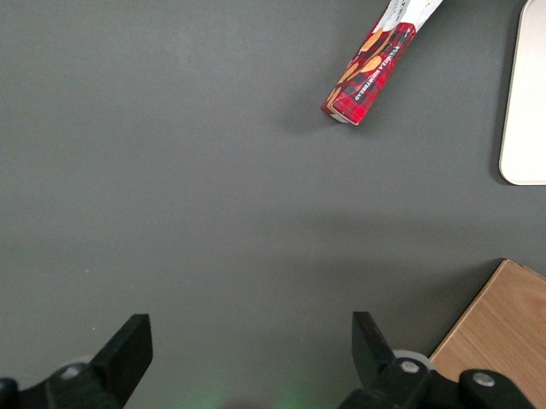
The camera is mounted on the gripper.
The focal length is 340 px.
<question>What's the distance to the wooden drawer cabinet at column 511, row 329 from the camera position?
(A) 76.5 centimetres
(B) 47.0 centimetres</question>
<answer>B</answer>
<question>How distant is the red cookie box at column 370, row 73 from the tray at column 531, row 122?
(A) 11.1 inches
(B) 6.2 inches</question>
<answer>A</answer>
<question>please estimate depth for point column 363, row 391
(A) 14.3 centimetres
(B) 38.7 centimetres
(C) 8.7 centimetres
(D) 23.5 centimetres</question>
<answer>C</answer>
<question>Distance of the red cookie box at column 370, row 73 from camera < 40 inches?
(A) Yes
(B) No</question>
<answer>A</answer>
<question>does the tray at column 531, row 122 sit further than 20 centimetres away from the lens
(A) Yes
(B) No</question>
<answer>A</answer>
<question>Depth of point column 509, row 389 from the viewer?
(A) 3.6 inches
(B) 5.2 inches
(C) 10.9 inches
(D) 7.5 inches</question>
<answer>A</answer>
